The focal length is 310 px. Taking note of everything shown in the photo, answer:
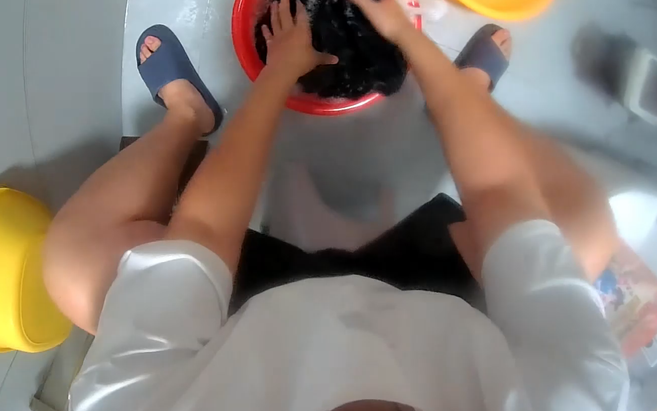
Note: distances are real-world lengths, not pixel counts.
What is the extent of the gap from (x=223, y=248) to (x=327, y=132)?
0.442 meters

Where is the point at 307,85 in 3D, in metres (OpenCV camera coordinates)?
(-0.041, -0.237, 0.588)

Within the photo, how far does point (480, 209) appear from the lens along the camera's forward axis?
317 millimetres

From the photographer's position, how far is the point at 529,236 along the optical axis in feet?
0.786

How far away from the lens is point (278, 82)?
408 millimetres

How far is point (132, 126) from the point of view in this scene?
66.0 centimetres

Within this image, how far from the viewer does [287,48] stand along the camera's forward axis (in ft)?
1.442

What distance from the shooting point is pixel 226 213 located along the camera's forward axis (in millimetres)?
344

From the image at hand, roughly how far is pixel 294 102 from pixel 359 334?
0.494 metres

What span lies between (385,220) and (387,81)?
35.8 cm

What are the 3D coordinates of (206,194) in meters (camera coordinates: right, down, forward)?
(-0.138, -0.010, 0.337)

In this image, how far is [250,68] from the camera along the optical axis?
55.3 cm

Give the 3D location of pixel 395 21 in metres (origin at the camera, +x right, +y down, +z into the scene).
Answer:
(0.103, -0.269, 0.397)

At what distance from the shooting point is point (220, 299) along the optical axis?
29.4cm

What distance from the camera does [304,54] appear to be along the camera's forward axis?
0.446 meters
